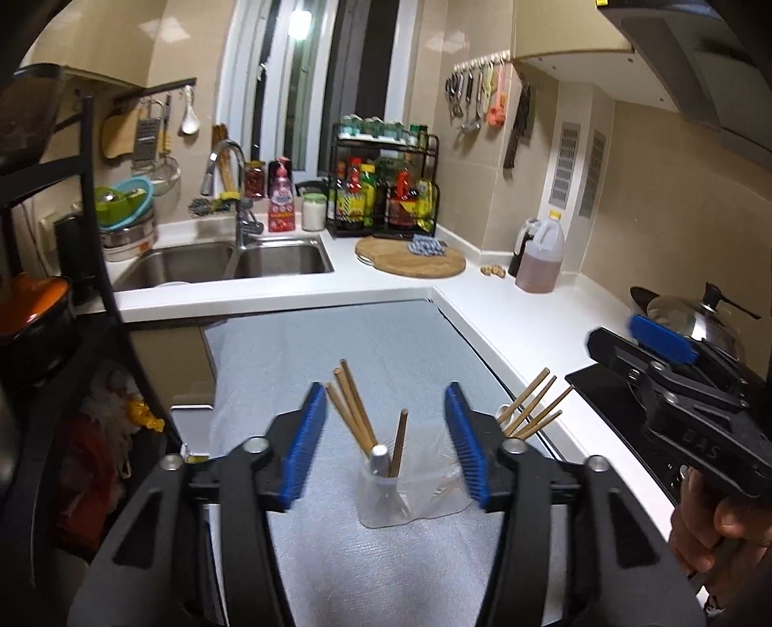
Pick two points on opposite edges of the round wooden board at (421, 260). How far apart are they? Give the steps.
Real span ≈ 33.8 cm
Opposite edges: (355, 252), (465, 266)
Span in pixels = √((465 - 355)² + (266 - 252)²) = 111 px
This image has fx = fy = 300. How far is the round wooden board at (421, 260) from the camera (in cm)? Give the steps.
Depth = focal length × real span / span in pixels = 300 × 33.8 / 111 = 91.4 cm
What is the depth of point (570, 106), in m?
0.64
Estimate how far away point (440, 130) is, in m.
1.01
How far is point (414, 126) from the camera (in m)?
0.97
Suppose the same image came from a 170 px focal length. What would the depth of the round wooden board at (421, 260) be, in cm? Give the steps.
Depth = focal length × real span / span in pixels = 170 × 33.8 / 111 = 51.8 cm
